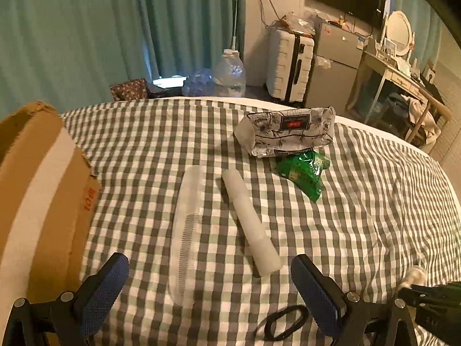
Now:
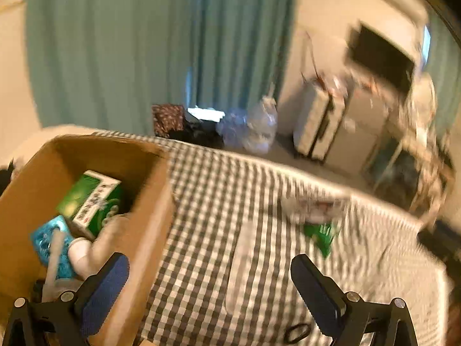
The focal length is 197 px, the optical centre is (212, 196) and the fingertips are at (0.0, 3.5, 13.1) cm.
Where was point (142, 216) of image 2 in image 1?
[9, 186]
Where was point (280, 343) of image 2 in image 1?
[261, 340]
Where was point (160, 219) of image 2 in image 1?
[55, 188]
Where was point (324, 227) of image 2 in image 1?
[305, 157]
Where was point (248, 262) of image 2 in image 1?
[197, 225]
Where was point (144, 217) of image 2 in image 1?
[16, 187]
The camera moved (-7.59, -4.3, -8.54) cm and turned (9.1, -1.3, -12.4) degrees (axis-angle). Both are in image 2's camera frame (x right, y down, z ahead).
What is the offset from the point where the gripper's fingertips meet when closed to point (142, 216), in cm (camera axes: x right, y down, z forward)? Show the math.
In image 1: (9, 186)
Lens distortion: too large to triangulate
Depth by eye ≈ 17.2 cm
Right of the camera ≈ -6.4 cm
Down from the camera ≈ 1.8 cm
From the fingertips = (right, down, depth) - fingertips = (-6.4, 1.8, 17.2) - (0.0, 3.5, 13.1) = (-6.4, -1.7, 4.1) cm
Between the fingers? no
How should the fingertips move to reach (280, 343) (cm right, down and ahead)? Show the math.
In image 1: (261, 340)
Lens distortion: too large to triangulate
Depth by eye ≈ 20.1 cm
Right of the camera ≈ 9.2 cm
Down from the camera ≈ 20.0 cm
From the fingertips = (right, down, depth) - fingertips = (9.2, 20.0, 20.1) - (0.0, 3.5, 13.1) = (9.2, 16.5, 7.0) cm
Between the fingers? no
